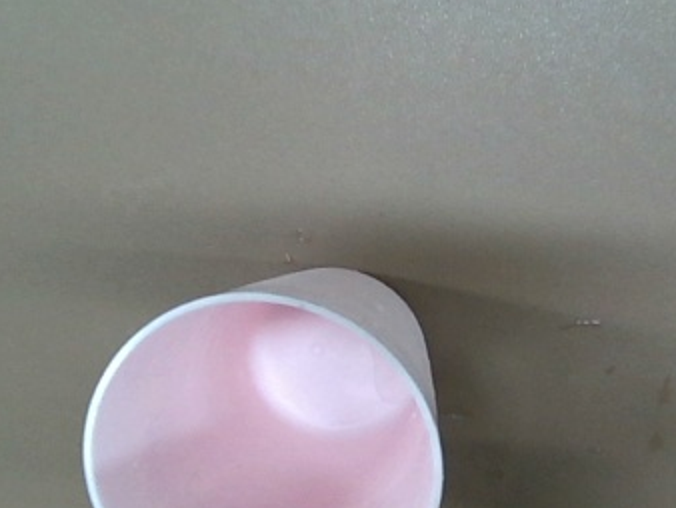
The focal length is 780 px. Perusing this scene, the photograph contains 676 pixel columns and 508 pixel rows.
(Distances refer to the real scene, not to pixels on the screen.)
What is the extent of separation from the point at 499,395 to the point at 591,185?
7.1 cm

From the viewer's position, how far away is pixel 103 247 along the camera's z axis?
25.2 centimetres

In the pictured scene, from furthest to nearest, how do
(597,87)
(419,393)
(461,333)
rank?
(461,333)
(597,87)
(419,393)

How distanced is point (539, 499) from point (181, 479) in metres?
0.11

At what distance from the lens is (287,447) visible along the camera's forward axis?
0.785 feet

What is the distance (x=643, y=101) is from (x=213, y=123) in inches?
4.96

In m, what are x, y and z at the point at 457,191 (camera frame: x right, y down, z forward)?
(0.036, -0.019, 0.229)

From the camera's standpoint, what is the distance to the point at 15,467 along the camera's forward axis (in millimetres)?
273

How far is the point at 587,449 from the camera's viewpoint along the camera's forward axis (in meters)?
0.24

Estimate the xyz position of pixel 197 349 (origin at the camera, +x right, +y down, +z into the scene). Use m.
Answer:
(-0.037, 0.025, 0.212)

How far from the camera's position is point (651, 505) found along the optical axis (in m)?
0.23

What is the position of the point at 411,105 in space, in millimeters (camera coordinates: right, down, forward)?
(22, -43, 227)

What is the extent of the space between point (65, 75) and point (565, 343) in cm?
17.0

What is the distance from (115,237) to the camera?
0.823 ft

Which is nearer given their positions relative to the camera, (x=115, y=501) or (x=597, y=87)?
(x=115, y=501)

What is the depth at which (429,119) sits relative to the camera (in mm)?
227

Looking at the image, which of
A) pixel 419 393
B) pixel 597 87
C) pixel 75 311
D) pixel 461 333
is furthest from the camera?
pixel 75 311

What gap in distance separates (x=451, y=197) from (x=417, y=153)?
0.054ft

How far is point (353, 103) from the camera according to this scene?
23.0 centimetres

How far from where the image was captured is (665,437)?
230 millimetres

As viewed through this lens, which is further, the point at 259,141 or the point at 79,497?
the point at 79,497

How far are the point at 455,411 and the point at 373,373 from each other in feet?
0.10
